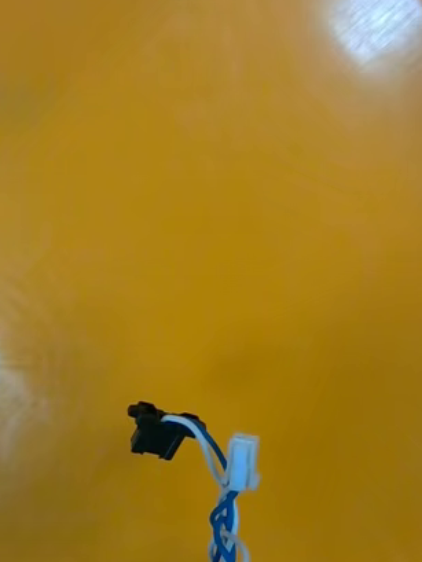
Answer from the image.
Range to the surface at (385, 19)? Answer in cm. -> 11.8
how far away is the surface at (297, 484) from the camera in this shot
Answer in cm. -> 12.7
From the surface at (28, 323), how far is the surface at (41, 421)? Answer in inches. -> 0.9
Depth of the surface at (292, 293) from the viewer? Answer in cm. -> 12.4
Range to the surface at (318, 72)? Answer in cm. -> 11.9
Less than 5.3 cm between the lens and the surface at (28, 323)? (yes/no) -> no
